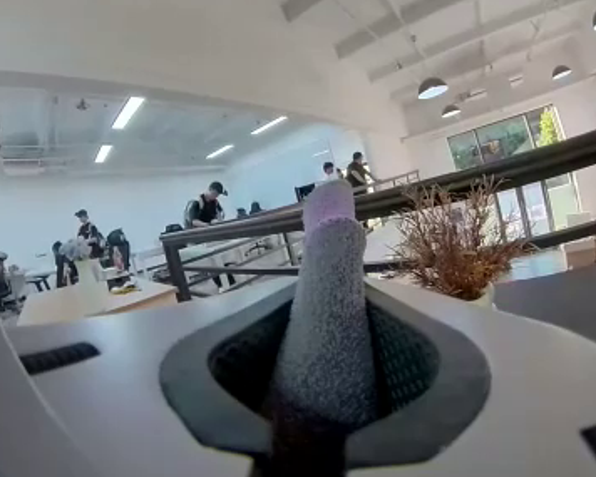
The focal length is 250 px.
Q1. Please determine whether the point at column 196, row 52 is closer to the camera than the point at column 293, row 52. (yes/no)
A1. yes

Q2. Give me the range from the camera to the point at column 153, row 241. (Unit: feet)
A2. 20.1

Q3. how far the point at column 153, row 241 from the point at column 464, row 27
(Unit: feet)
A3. 28.5

